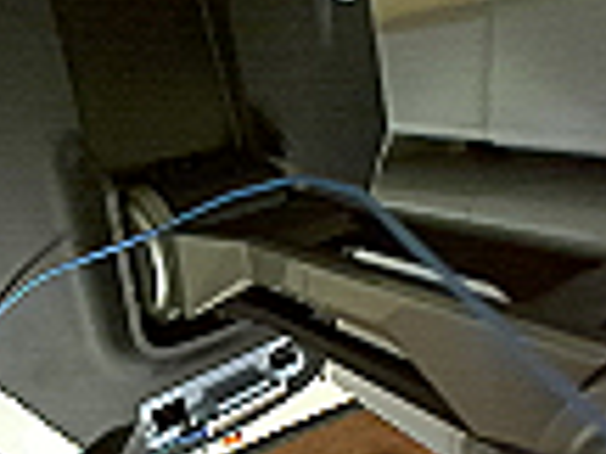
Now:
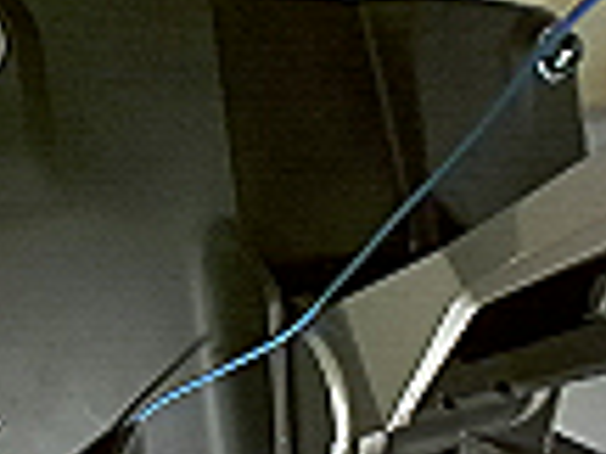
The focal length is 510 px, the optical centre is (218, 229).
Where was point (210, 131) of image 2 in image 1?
[48, 61]
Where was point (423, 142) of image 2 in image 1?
[237, 59]
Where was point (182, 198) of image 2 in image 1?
[31, 118]
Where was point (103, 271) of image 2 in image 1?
out of view
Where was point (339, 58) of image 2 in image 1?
out of view
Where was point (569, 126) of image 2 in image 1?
[362, 37]
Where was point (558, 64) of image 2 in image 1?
out of view
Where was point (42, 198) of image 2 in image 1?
out of view
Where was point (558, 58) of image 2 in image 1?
out of view
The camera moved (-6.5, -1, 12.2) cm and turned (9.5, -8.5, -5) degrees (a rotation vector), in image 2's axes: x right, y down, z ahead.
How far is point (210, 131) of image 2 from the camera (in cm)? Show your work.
Same point in image 1: (48, 61)
Lens distortion: small
Without the rotation = (48, 61) rotated by (-9.5, 8.5, 5) degrees = (144, 145)
Parallax in x = 144 - 210 = -66 px
Pixels from centre = 144 - 218 = -74 px
Depth = (focal length * move right - pixels from centre * move ahead) / parallax = (510 * (-6.5) - (-74) * 12.2) / (-66) = (-3315 - (-902.8)) / (-66) = -2412.2 / (-66) = 36.5 cm
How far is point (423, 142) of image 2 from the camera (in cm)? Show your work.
Same point in image 1: (237, 59)
Lens distortion: small
Without the rotation = (237, 59) rotated by (-9.5, 8.5, 5) degrees = (322, 152)
Parallax in x = 322 - 423 = -101 px
Pixels from centre = 322 - 218 = 104 px
Depth = (focal length * move right - pixels from centre * move ahead) / parallax = (510 * (-6.5) - 104 * 12.2) / (-101) = (-3315 - 1268.8) / (-101) = -4583.8 / (-101) = 45.4 cm
